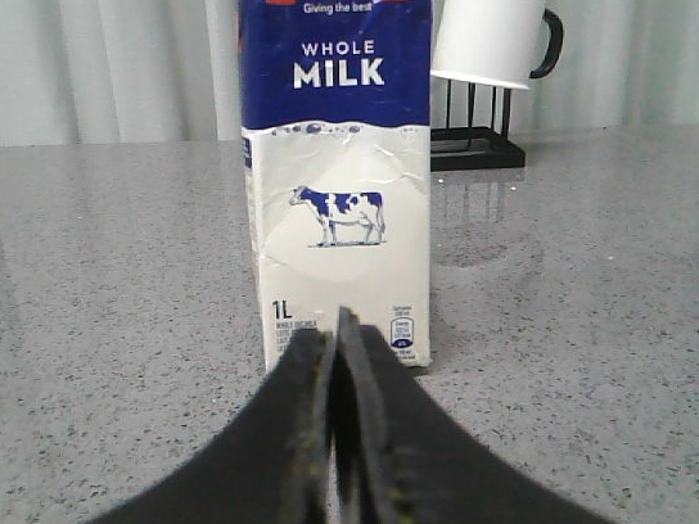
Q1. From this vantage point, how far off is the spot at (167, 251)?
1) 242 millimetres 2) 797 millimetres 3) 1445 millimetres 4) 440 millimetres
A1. 4

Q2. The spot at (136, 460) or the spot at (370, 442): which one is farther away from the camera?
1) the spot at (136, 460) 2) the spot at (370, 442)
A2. 1

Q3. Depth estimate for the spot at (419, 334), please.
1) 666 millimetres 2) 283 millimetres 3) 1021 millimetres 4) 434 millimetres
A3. 2

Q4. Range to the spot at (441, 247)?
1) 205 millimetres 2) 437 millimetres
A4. 2

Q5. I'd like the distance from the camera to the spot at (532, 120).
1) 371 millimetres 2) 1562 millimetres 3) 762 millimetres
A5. 3

